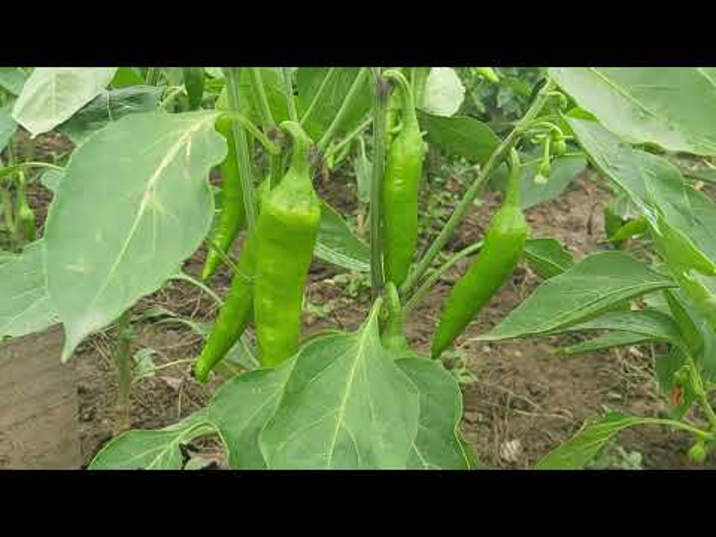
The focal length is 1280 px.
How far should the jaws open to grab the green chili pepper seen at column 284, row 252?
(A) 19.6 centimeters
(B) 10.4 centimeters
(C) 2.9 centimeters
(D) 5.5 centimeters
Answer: (C) 2.9 centimeters
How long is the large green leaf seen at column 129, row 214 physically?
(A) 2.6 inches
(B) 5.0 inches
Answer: (B) 5.0 inches
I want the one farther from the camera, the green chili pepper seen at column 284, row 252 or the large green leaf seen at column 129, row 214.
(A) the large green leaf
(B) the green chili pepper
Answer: (B) the green chili pepper
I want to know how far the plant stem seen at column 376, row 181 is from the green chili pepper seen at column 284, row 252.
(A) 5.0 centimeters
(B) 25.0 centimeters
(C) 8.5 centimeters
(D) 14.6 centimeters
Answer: (C) 8.5 centimeters
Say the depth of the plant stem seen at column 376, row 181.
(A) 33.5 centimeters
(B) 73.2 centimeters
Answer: (B) 73.2 centimeters
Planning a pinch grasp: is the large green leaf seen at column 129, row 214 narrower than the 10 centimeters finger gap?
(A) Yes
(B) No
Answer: (A) Yes
